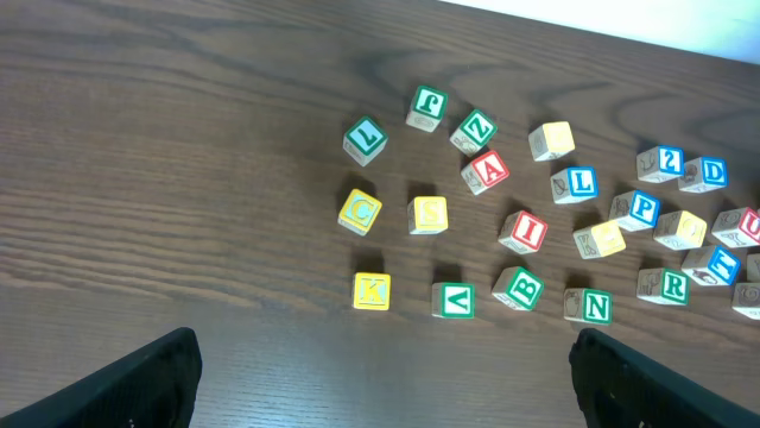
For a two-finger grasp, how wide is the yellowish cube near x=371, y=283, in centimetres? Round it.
3

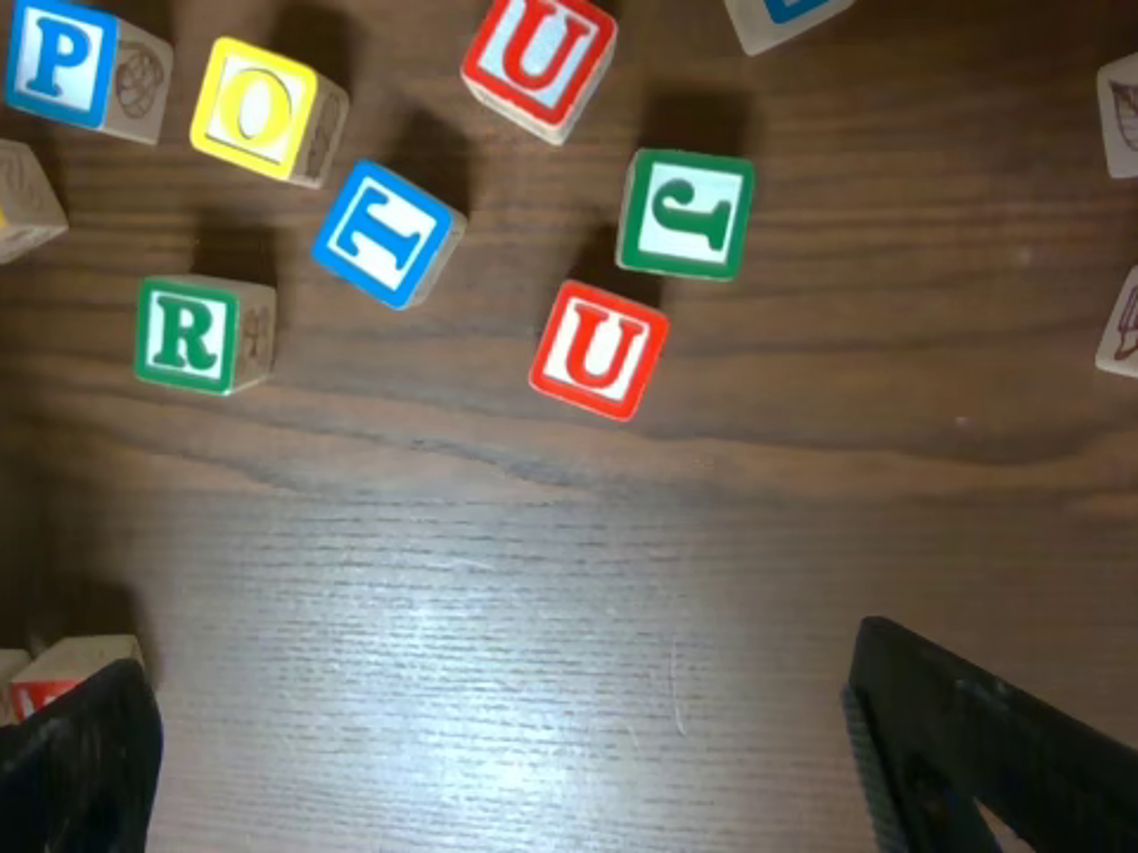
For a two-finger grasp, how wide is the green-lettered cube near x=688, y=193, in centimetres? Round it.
3

